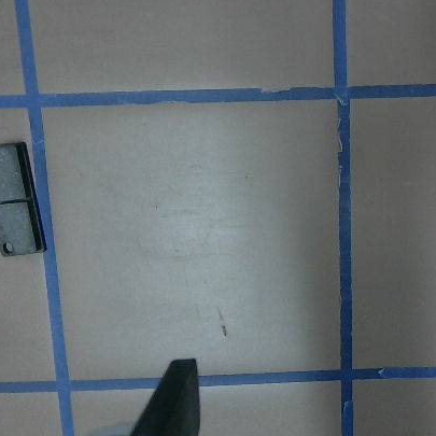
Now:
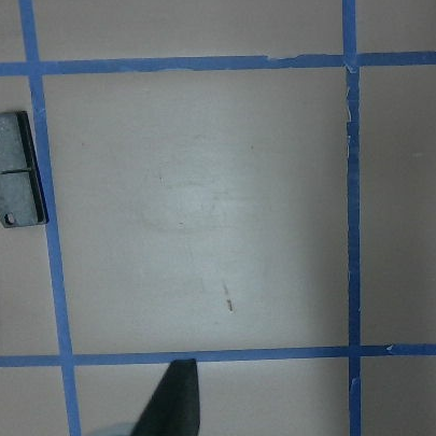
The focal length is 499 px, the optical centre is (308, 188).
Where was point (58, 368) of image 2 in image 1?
[55, 394]
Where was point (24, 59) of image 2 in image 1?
[23, 92]
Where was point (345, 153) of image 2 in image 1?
[336, 182]
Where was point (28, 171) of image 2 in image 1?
[27, 201]
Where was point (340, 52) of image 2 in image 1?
[331, 85]
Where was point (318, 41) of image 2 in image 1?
[310, 75]
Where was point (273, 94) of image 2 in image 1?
[267, 125]
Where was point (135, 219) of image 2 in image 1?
[131, 246]
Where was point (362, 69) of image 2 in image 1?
[352, 101]
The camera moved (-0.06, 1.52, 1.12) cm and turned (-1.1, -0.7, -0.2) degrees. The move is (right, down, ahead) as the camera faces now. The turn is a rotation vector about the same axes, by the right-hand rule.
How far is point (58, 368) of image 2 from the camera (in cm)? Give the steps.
Same point in image 1: (55, 394)
Lens distortion: small
With the camera's turn undone = (55, 394) rotated by (1.1, 0.7, 0.2) degrees = (64, 381)
Parallax in y = 381 - 368 = 13 px
Pixels from centre = 381 - 188 = 193 px
Depth = (focal length · move down - pixels from centre · move ahead) / parallax = (499 · 1.52 - 193 · 1.12) / 13 = (758.48 - 216.16) / 13 = 542.32 / 13 = 41.7 cm
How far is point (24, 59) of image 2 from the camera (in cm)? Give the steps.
Same point in image 1: (23, 92)
Lens distortion: small
With the camera's turn undone = (23, 92) rotated by (1.1, 0.7, 0.2) degrees = (30, 82)
Parallax in y = 82 - 59 = 23 px
Pixels from centre = 82 - 188 = -106 px
Depth = (focal length · move down - pixels from centre · move ahead) / parallax = (499 · 1.52 - (-106) · 1.12) / 23 = (758.48 - (-118.72)) / 23 = 877.2 / 23 = 38.1 cm
